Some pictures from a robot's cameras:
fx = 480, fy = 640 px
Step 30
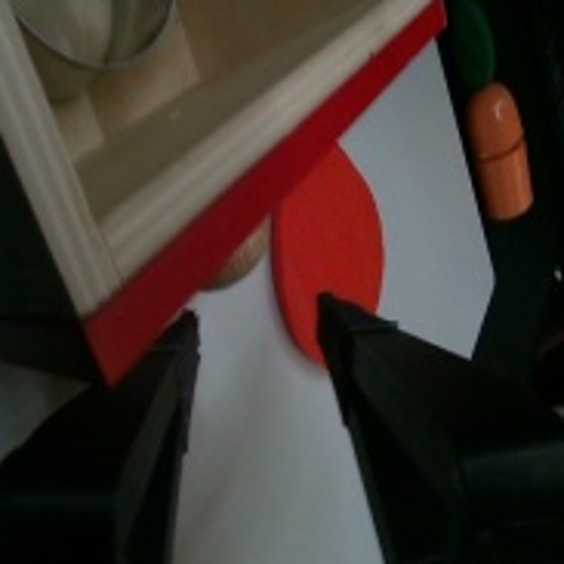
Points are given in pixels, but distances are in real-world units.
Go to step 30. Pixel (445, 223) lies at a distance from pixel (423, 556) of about 24.3 centimetres.
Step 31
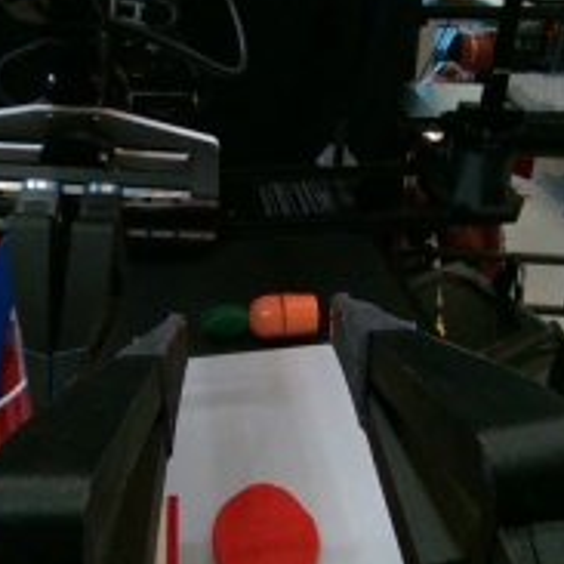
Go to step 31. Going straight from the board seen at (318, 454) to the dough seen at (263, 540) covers 9.1 centimetres.
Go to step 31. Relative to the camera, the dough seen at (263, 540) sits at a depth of 35.3 centimetres.
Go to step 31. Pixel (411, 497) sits 11.2 centimetres from the camera.
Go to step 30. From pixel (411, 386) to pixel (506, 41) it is 46.4 centimetres.
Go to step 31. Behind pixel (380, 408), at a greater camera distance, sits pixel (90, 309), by 9.0 centimetres.
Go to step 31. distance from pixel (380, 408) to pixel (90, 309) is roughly 14.4 centimetres
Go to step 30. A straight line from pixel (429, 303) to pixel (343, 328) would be 18.6 centimetres long.
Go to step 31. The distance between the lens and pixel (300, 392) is 47.9 centimetres.
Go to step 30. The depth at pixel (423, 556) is 10.5 centimetres.
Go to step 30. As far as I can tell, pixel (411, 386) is 9.3 centimetres from the camera.
